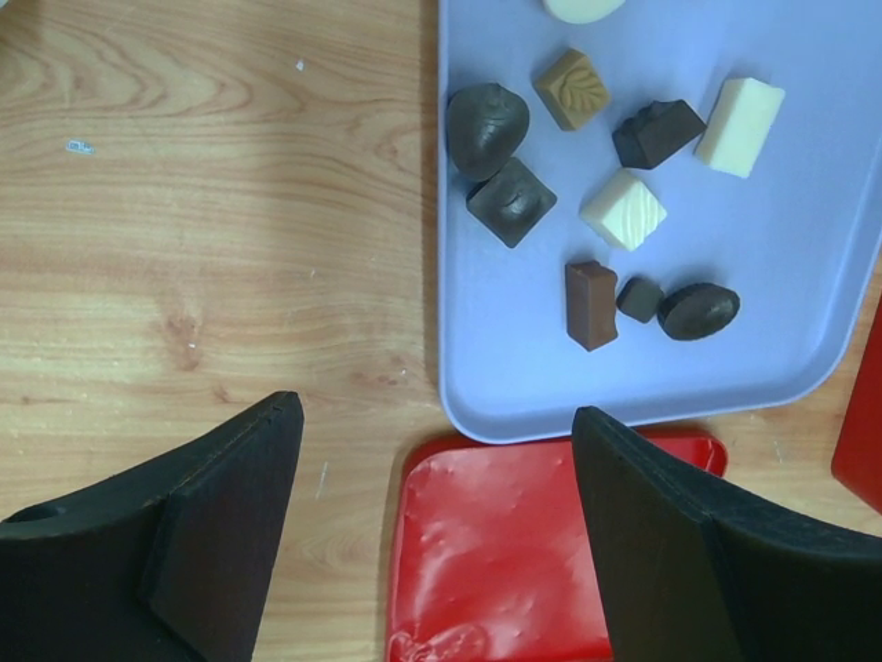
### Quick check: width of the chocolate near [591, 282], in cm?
Somewhere near 2.1 centimeters.

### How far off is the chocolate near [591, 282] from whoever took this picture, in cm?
Maybe 25.3 centimeters.

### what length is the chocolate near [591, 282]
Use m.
Somewhere around 0.039 meters.

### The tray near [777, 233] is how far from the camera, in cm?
The camera is 28.6 centimeters from the tray near [777, 233].

